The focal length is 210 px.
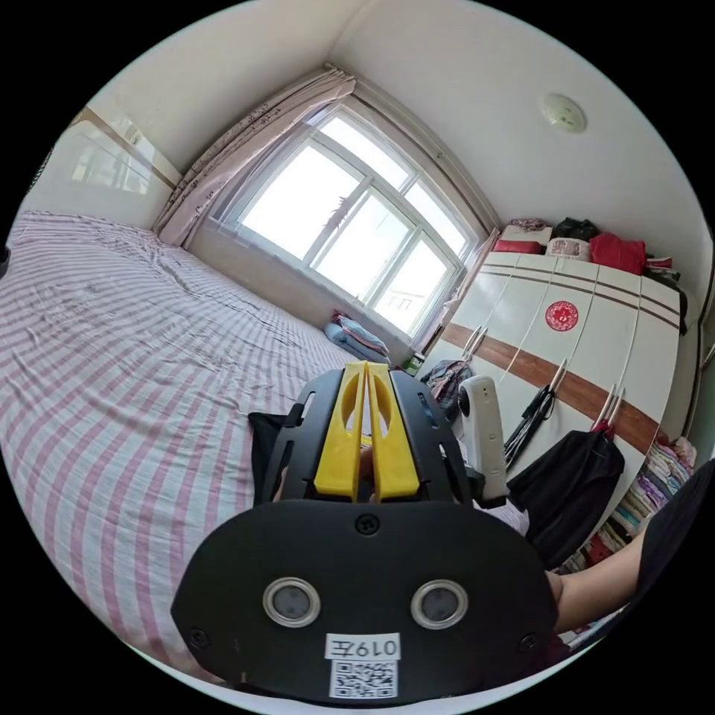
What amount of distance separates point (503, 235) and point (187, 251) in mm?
4738

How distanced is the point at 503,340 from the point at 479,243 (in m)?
2.526

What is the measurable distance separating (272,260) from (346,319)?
1.131m

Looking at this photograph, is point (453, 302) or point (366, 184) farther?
point (453, 302)

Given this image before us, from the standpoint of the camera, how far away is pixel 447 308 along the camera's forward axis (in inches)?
127.36

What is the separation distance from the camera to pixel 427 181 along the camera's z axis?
100.64 inches

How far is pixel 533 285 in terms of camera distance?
2.032 metres

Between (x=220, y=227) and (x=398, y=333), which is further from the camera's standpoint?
(x=398, y=333)

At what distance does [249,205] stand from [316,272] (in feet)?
4.078

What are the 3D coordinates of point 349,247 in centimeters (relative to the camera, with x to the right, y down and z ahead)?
(-15.0, -163.5, 275.6)

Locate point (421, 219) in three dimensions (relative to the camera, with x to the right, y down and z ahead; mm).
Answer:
(1016, -2337, 2903)

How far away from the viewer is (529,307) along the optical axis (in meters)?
2.018

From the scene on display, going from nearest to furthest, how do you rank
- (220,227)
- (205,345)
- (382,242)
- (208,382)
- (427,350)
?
1. (208,382)
2. (205,345)
3. (220,227)
4. (382,242)
5. (427,350)

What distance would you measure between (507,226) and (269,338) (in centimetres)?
432.0

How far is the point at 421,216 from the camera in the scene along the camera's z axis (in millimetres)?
2872

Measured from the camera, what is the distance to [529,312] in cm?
199.8

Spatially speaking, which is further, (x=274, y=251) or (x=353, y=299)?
(x=353, y=299)

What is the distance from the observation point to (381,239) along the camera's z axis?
114.06 inches

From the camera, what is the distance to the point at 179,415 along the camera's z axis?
0.316 m

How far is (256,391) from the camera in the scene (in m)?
0.590

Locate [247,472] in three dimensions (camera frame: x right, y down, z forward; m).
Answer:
(-0.211, 0.207, 0.326)

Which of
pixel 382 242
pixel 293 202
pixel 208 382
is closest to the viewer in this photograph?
pixel 208 382

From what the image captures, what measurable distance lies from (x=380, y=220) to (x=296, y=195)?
1.314 meters
